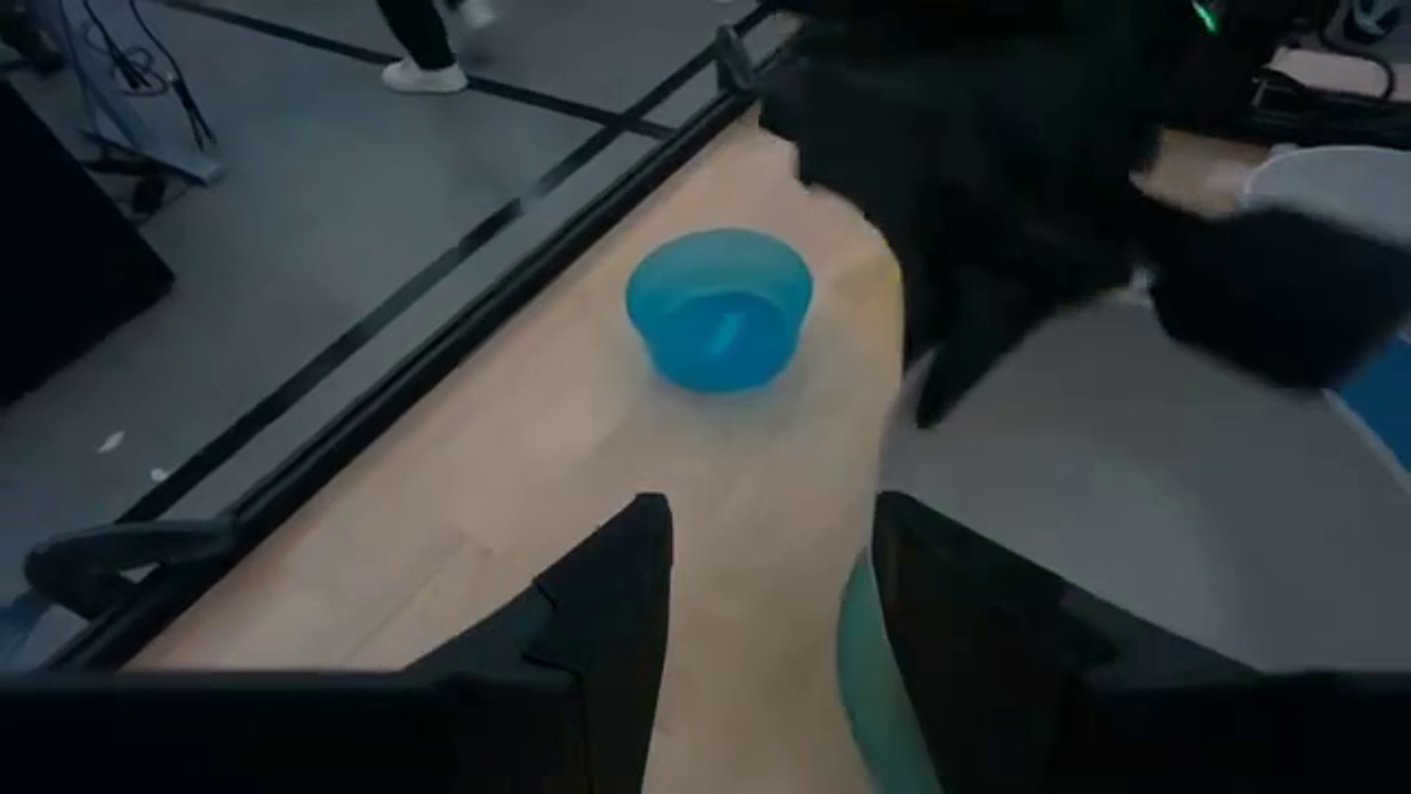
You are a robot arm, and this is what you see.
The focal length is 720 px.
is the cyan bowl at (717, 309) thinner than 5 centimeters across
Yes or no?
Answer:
no
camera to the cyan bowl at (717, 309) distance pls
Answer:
50.2 centimeters
